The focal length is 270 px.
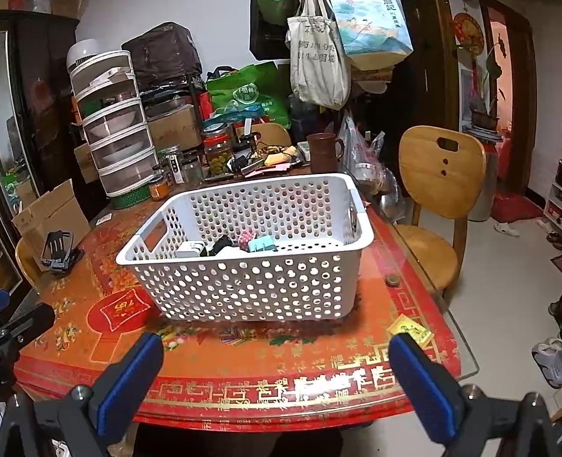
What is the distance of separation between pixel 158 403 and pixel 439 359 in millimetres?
343

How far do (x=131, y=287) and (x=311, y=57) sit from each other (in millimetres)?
983

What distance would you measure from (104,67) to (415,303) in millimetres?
1095

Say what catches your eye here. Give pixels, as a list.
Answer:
- end wall (156, 236)

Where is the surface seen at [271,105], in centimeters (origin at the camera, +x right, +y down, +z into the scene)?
(-4.8, -64.4, 129.1)

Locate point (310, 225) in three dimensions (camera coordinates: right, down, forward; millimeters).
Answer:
(52, -6, 469)

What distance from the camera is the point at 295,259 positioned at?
0.26 m

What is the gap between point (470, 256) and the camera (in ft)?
4.75

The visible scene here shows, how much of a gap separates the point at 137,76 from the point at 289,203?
1259 mm

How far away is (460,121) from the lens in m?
1.72

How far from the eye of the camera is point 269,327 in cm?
33.5

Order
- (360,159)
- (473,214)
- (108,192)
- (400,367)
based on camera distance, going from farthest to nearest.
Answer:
(473,214), (360,159), (108,192), (400,367)

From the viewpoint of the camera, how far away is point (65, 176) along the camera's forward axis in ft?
3.69

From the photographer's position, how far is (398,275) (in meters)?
0.38

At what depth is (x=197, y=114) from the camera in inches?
49.69

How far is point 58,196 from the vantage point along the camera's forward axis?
612 millimetres

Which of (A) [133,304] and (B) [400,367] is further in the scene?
(A) [133,304]

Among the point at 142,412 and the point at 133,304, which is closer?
the point at 142,412
